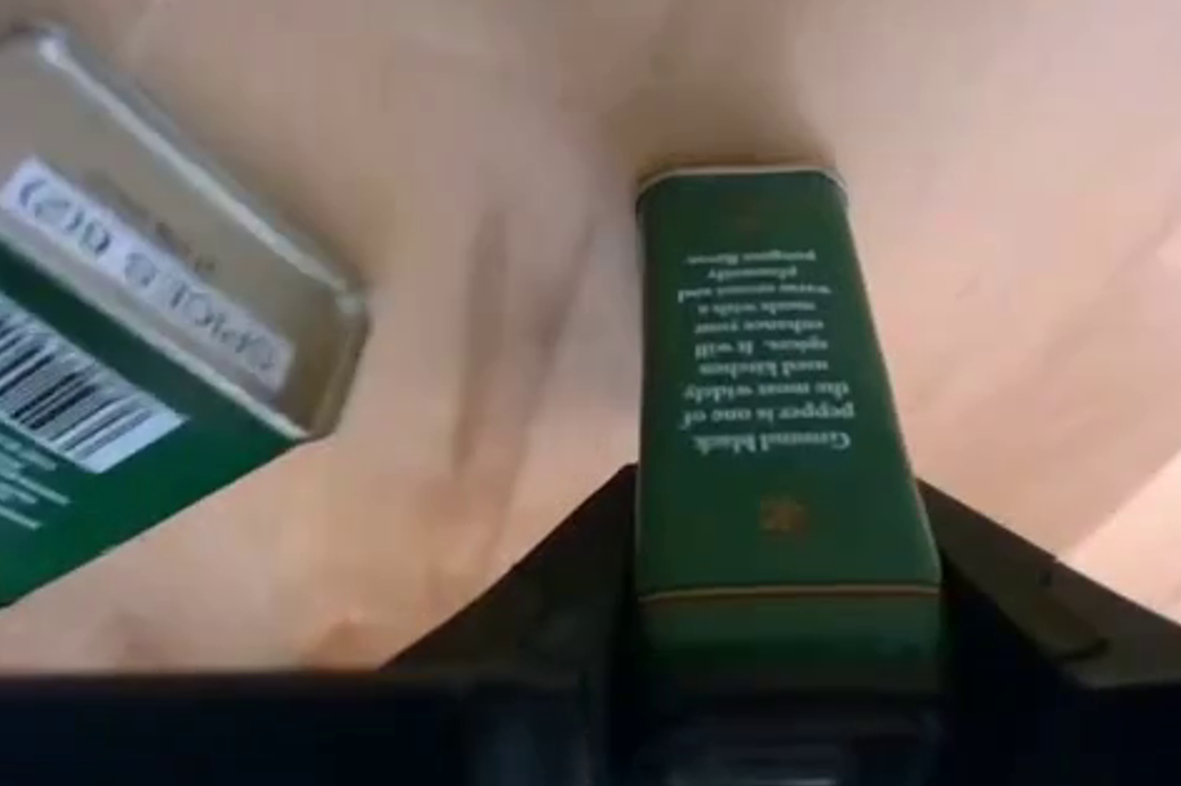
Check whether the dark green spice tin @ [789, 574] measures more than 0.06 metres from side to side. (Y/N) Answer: N
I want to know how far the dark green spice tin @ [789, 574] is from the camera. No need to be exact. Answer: 0.07 metres
